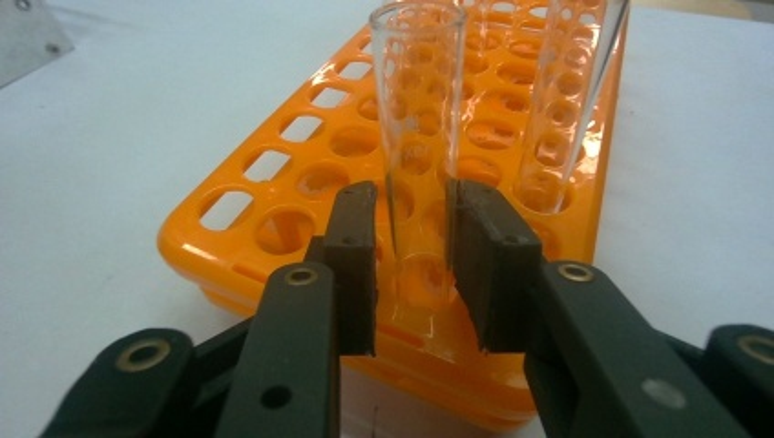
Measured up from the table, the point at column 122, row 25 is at 0.0 cm.
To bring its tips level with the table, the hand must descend 5.1 cm.
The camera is 14.2 cm above the table.
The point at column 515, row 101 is 4.8 cm above the table.
